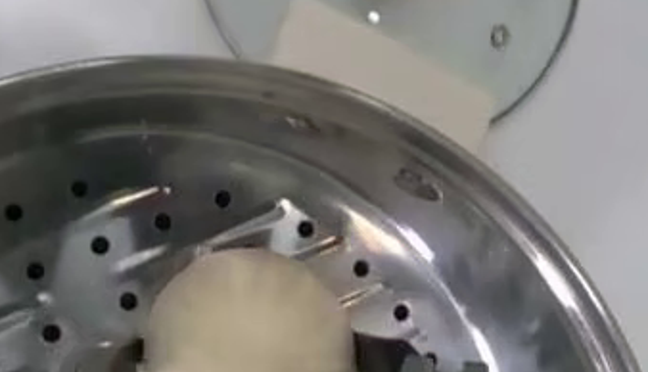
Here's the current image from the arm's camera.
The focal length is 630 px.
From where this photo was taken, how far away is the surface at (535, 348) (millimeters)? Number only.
230
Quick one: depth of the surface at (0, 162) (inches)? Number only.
8
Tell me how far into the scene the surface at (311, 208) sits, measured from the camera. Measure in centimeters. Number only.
25
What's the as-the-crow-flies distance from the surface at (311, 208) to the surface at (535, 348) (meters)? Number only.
0.09
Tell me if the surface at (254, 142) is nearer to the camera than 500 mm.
Yes.
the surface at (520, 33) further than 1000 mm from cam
No.
